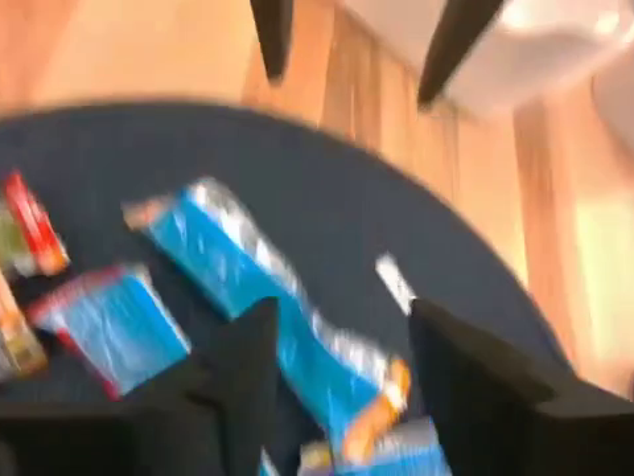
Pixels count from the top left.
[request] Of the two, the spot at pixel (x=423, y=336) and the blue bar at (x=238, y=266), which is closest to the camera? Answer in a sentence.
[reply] The spot at pixel (x=423, y=336) is nearer.
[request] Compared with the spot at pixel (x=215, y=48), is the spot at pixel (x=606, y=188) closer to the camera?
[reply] No.
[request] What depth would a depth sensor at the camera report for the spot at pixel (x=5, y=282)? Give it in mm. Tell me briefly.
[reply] Estimated at 148mm.
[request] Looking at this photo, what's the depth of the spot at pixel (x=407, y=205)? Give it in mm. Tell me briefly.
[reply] About 232mm.
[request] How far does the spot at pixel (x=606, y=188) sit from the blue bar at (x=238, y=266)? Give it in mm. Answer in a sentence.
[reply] My estimate is 271mm.
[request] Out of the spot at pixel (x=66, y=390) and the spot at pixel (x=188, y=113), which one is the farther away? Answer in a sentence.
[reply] It's the spot at pixel (x=188, y=113).
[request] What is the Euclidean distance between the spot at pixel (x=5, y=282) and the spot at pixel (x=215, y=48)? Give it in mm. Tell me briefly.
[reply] About 151mm, straight-line.
